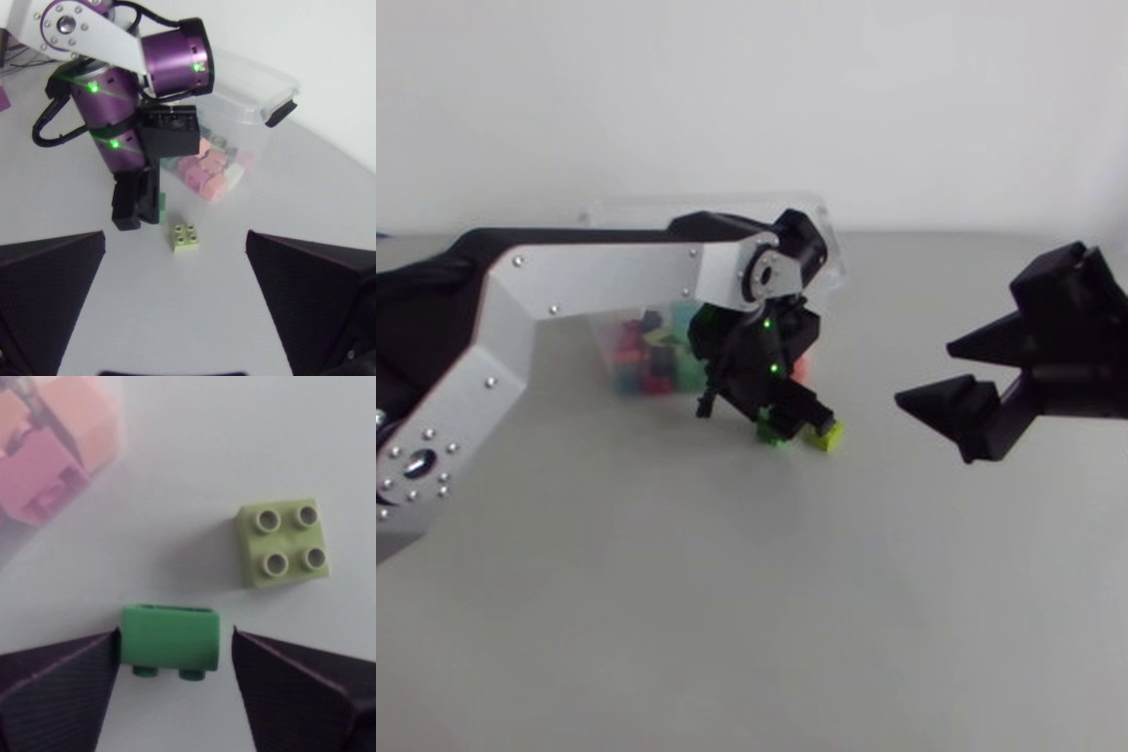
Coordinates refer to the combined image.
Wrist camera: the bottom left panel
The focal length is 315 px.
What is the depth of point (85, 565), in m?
0.132
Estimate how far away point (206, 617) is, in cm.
9.7
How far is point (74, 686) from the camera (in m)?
0.067
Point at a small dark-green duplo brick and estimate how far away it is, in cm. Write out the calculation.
Pixel: (171, 637)
Edge pixels: (120, 639), (220, 645)
Span in the image = √((220 − 120)² + (645 − 639)²) = 100 px
True span ≈ 3.1 cm
Depth = focal length × true span ÷ span in the image = 315 × 3.1 ÷ 100 = 9.8 cm
